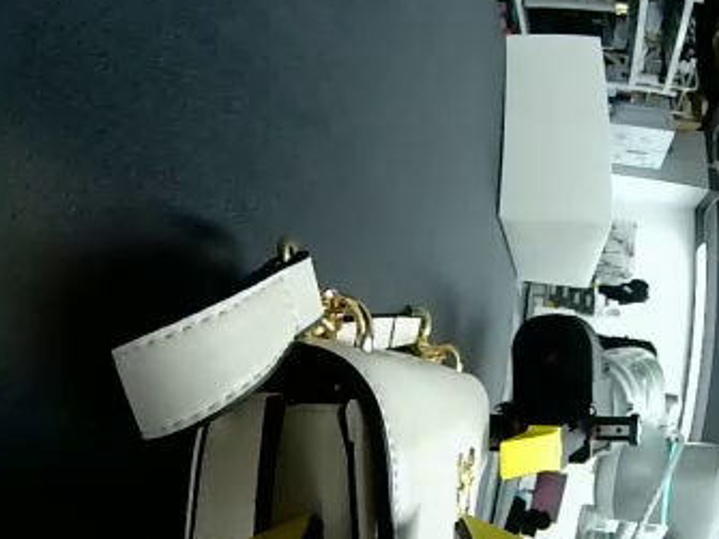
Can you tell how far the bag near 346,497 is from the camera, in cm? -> 9.8 centimetres.
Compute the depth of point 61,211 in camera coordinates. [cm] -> 8.0 centimetres.
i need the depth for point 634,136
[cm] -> 389.6 centimetres.
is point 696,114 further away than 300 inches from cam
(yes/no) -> No.
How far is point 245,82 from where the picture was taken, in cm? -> 13.1 centimetres.
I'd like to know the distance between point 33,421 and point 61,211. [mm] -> 43 millimetres.
